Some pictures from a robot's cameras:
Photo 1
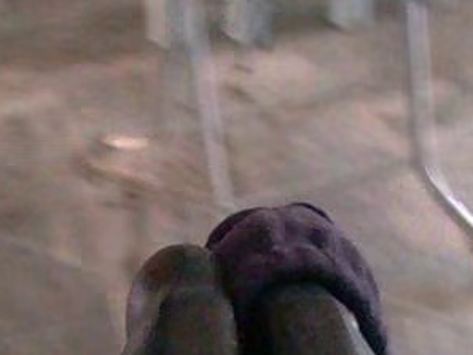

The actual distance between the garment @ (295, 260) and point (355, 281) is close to 0.01 meters.
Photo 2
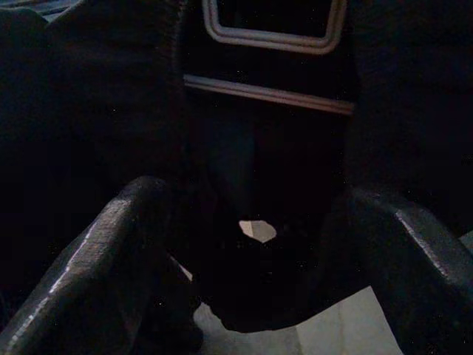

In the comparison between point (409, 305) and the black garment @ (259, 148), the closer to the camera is point (409, 305).
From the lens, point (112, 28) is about 0.16 meters away.
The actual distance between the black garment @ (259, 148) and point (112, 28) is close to 0.12 meters.
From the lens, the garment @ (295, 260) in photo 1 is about 0.08 meters away.
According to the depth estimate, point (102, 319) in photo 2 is 0.06 meters from the camera.
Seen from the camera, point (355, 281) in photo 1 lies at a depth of 0.08 meters.
